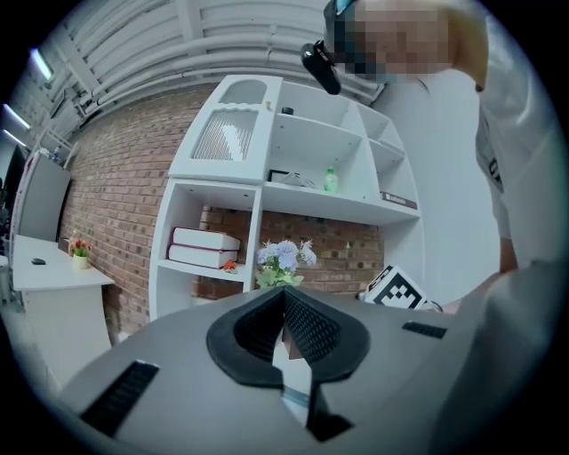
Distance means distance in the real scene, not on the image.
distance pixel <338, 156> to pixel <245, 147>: 49.3 centimetres.
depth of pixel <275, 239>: 65.0 centimetres.
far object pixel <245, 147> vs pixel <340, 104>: Pixel <340, 104>.
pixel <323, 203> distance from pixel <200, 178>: 40.0 centimetres.
